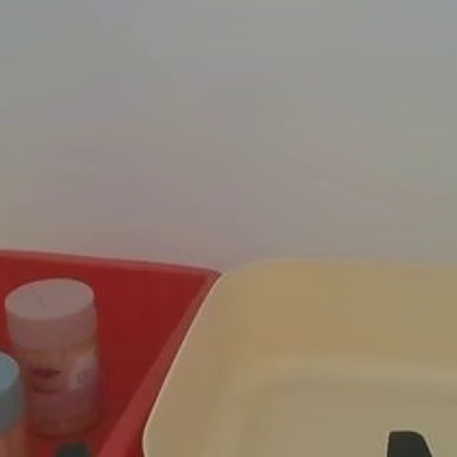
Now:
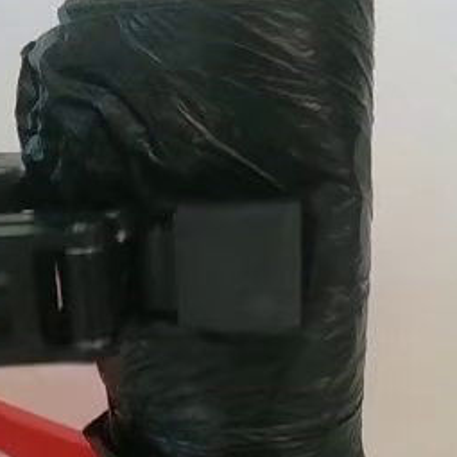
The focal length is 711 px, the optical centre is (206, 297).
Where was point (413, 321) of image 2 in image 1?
[413, 99]
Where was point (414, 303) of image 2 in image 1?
[412, 81]
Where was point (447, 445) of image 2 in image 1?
out of view
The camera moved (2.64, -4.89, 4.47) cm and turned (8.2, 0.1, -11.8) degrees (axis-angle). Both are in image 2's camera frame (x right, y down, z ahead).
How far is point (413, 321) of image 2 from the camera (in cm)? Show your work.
Same point in image 1: (413, 99)
Lens distortion: small
Without the rotation = (413, 99) rotated by (-8.2, -0.1, 11.8) degrees = (432, 249)
Shift in y = 249 - 321 = -72 px
Pixels from centre = 249 - 297 = -48 px
Depth = (focal length * move down - pixels from centre * move ahead) / shift = (711 * (-4.89) - (-48) * 4.47) / (-72) = (-3476.79 - (-214.56)) / (-72) = -3262.23 / (-72) = 45.3 cm
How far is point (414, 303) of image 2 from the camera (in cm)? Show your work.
Same point in image 1: (412, 81)
Lens distortion: small
Without the rotation = (412, 81) rotated by (-8.2, -0.1, 11.8) degrees = (433, 232)
Shift in y = 232 - 303 = -71 px
Pixels from centre = 232 - 297 = -65 px
Depth = (focal length * move down - pixels from centre * move ahead) / shift = (711 * (-4.89) - (-65) * 4.47) / (-71) = (-3476.79 - (-290.55)) / (-71) = -3186.24 / (-71) = 44.9 cm
